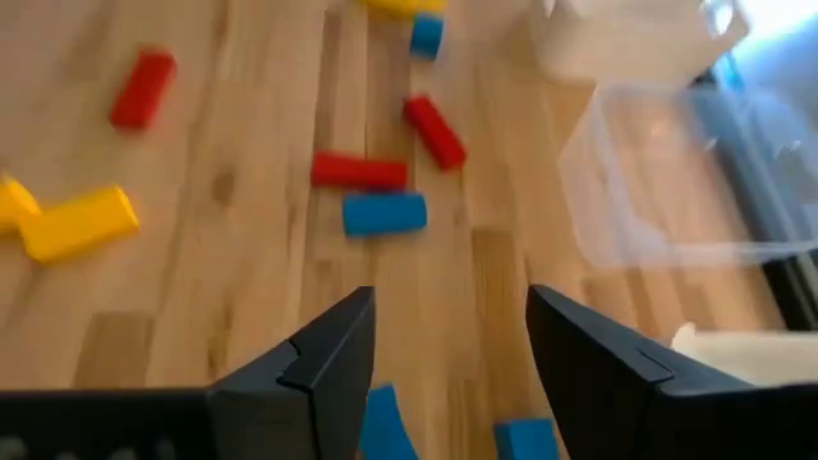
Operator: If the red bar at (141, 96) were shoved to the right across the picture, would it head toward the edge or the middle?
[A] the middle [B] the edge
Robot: A
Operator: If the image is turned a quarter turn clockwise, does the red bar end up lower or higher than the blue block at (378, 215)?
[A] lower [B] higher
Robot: B
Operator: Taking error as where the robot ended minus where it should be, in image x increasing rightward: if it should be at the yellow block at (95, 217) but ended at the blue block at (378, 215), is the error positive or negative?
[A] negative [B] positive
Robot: B
